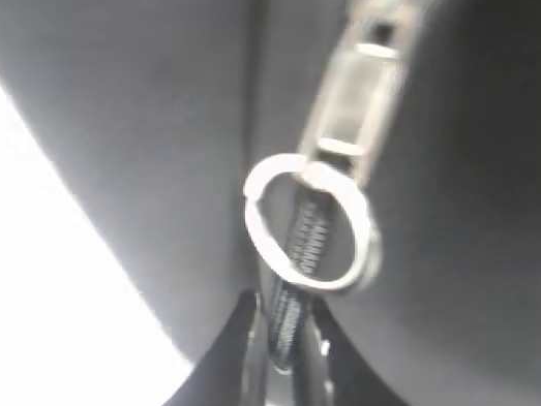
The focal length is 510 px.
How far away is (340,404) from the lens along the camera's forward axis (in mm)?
85

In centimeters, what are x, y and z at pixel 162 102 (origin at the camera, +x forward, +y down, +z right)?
(16.3, -3.2, -3.4)

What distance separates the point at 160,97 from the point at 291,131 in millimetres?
44

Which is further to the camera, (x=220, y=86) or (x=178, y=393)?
(x=220, y=86)

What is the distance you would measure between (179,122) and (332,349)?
9.4cm

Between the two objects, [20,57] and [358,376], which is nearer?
[358,376]

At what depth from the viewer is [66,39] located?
17.0 centimetres

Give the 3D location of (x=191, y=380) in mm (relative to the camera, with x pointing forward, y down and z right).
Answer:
(82, 29, -13)

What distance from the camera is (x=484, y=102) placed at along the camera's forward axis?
0.147 m

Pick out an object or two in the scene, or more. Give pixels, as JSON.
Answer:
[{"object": "zipper", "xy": [301, 247]}]

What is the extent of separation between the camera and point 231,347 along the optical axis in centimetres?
9.4

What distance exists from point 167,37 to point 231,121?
35 millimetres

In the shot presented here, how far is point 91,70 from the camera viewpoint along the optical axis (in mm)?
168

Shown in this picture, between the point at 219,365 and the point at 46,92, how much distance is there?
12.2cm

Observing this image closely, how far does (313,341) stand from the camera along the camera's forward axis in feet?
0.326

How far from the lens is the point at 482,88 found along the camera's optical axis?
0.147 metres

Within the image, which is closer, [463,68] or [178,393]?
[178,393]

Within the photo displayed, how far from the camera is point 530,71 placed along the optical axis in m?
0.144
